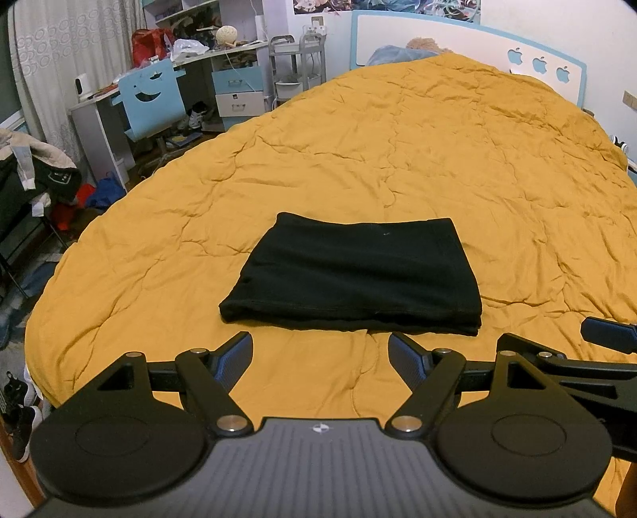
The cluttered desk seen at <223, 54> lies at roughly 1.72 m from the camera.
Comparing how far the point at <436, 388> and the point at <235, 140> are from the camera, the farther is the point at <235, 140>.
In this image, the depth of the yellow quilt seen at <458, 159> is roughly 0.66 m.
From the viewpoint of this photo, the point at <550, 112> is 0.95 m away.
